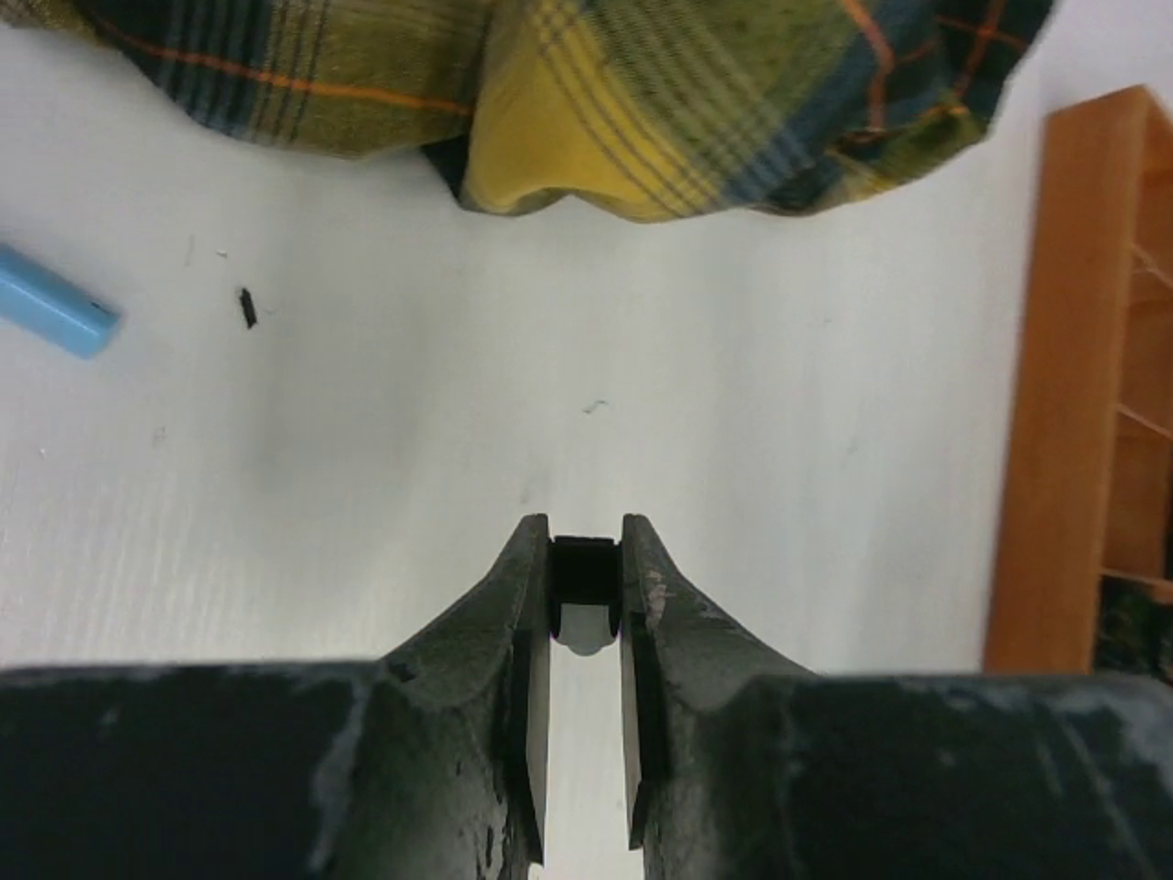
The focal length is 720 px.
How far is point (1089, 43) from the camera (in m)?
0.44
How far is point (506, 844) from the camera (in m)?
0.07
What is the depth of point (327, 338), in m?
0.19
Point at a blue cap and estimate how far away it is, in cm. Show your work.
Location: (39, 297)
Endpoints: (32, 330), (62, 280)
Apparent size = sqrt((62 - 32)**2 + (330 - 280)**2) = 58 px
Actual size ~ 1.2 cm
Distance from the camera = focal length * actual size / apparent size = 720 * 1.2 / 58 = 14.9 cm
